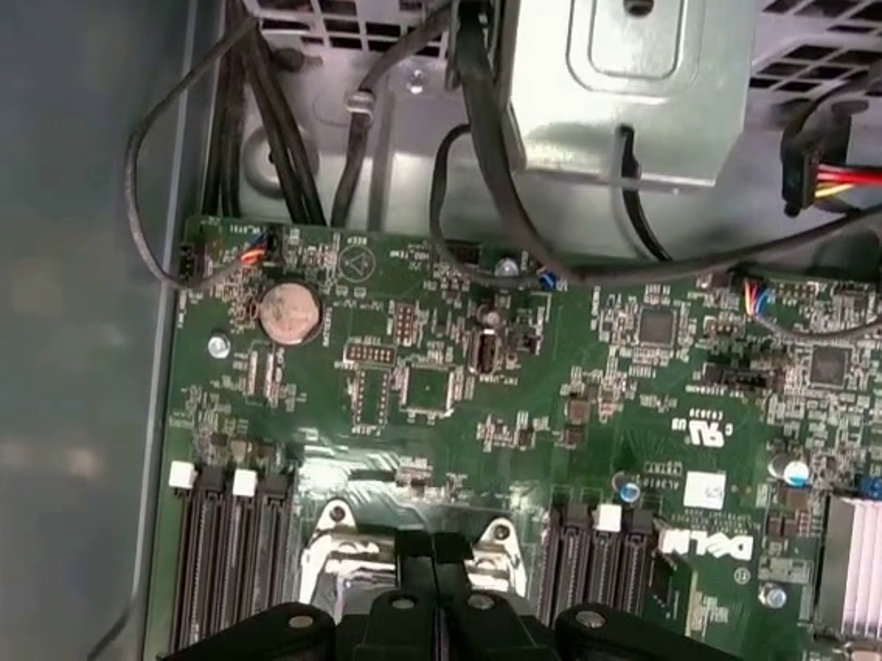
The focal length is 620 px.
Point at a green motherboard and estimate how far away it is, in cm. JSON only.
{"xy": [625, 429], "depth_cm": 20.5}
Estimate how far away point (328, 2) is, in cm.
17.9
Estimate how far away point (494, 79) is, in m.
0.14
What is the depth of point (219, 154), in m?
0.22
